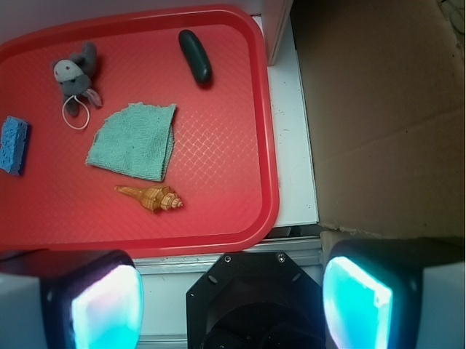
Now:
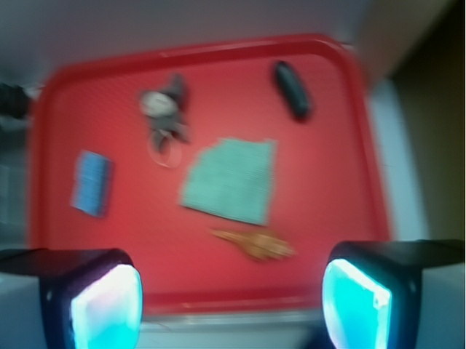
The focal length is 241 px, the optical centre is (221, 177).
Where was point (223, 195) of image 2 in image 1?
[126, 155]
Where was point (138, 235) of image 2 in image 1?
[51, 192]
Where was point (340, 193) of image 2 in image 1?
[235, 154]
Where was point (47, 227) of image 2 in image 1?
out of view
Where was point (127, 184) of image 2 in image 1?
[43, 145]
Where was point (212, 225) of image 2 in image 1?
[116, 183]
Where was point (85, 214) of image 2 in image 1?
[5, 173]
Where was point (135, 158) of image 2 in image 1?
[50, 122]
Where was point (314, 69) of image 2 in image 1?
[220, 39]
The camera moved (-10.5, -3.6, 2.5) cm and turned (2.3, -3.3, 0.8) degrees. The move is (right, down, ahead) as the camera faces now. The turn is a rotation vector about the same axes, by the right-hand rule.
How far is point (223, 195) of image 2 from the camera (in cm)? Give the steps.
Match in image 1: (126, 155)
Lens distortion: small
Without the rotation = (126, 155) rotated by (-2.3, 3.3, -0.8) degrees = (142, 166)
Shift in x = 142 - 223 = -81 px
Pixels from centre = 142 - 221 = -79 px
Depth = (focal length * move right - pixels from centre * move ahead) / shift = (241 * (-10.5) - (-79) * 2.5) / (-81) = (-2530.5 - (-197.5)) / (-81) = -2333 / (-81) = 28.8 cm
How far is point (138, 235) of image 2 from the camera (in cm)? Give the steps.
Match in image 1: (51, 192)
Lens distortion: too large to triangulate
Depth by eye: about 29.2 cm
